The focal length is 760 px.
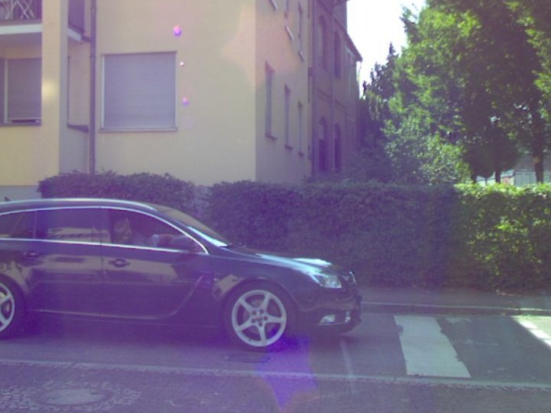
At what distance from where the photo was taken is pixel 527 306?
35.1ft

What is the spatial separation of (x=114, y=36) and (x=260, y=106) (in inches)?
121

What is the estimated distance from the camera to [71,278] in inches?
291

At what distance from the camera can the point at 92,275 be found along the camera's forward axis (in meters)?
7.36

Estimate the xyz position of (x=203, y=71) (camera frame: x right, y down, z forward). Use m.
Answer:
(-1.34, -2.41, 13.85)

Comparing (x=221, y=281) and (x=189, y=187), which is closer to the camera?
(x=221, y=281)

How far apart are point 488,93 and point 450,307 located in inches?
555

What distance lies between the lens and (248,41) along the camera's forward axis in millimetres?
13755

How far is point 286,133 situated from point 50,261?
41.5 ft

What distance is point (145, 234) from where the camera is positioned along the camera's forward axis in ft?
28.3

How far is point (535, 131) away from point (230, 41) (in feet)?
35.8

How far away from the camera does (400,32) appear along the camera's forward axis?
27.4 m

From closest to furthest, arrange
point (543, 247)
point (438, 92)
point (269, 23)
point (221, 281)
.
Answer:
point (221, 281) → point (543, 247) → point (269, 23) → point (438, 92)

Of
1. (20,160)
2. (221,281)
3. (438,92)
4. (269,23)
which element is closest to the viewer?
(221,281)

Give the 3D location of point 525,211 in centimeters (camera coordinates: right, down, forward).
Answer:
(368, 5, 1189)

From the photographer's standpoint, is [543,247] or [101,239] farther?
[543,247]

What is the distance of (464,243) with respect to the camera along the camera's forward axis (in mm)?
12119

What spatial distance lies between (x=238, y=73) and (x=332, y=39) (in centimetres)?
1565

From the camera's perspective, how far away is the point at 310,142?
25.6 meters

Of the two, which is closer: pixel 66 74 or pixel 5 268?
pixel 5 268

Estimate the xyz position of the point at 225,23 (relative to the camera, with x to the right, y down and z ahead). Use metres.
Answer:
(-0.93, -3.27, 13.78)

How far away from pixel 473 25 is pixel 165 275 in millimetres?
15699

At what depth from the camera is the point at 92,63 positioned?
1403 cm
